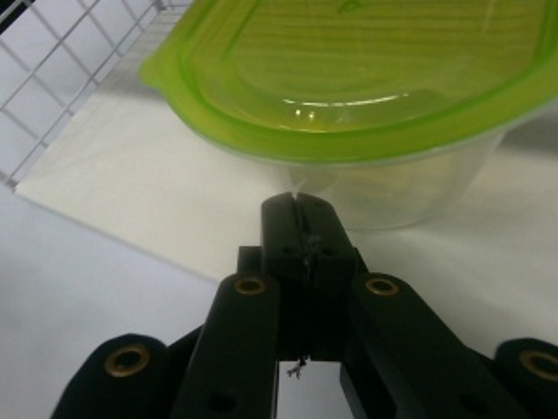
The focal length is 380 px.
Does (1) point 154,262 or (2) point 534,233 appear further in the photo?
(1) point 154,262

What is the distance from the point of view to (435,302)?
0.114 meters

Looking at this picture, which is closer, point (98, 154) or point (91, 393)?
point (91, 393)

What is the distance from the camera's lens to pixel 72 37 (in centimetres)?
30.0

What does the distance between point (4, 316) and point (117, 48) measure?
6.68 inches

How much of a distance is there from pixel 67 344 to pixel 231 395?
141 millimetres

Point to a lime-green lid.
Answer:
[382, 89]

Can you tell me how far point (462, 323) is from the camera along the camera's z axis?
0.109 metres

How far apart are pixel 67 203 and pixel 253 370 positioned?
164 millimetres

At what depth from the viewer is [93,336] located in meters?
0.154

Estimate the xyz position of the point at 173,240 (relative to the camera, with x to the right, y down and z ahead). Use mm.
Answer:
(-43, 12, 151)

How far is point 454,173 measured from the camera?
129 mm

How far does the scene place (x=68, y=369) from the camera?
149 mm

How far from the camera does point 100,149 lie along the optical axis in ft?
0.635

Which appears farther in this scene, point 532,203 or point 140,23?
point 140,23

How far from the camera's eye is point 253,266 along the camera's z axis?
0.084 meters

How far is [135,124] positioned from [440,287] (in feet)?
0.531

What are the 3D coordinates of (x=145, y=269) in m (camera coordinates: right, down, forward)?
(-0.059, 0.027, 0.165)
